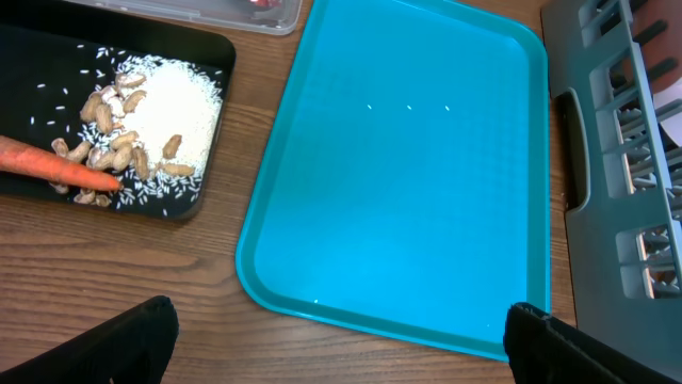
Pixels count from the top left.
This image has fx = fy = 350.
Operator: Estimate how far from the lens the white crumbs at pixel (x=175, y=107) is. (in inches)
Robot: 13.3
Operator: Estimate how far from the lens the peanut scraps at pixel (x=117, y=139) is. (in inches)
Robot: 12.3
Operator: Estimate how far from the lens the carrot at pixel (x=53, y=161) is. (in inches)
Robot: 11.1
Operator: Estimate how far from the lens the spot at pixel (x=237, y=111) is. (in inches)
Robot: 14.0
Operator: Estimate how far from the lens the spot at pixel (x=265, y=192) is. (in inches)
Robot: 12.9
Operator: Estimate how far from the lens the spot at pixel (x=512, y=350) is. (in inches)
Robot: 3.7
